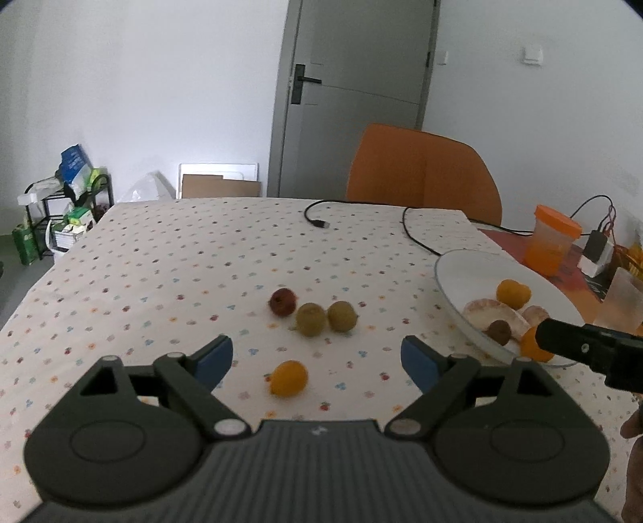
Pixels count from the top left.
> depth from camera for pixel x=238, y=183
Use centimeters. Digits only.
157.1
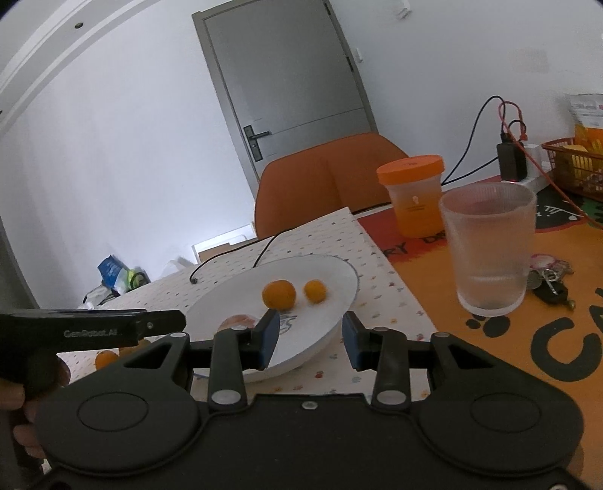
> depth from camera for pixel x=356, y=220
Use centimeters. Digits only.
54.5
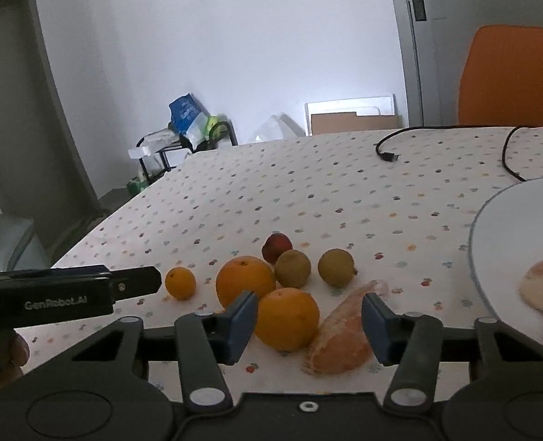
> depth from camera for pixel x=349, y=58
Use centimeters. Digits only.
150.1
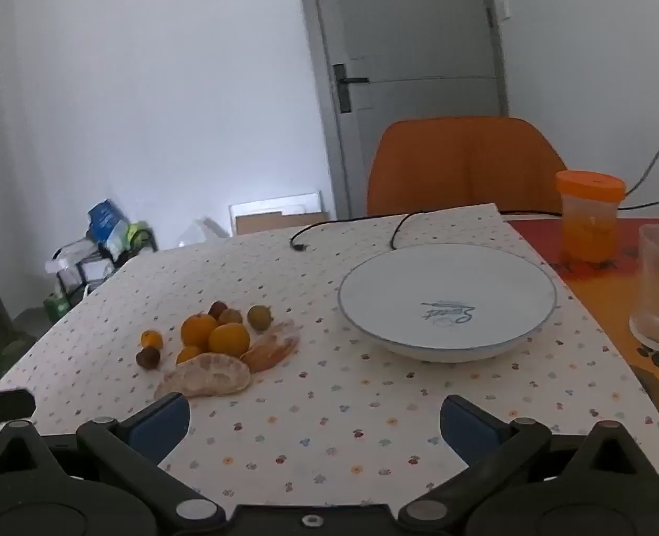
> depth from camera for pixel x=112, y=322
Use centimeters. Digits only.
47.2
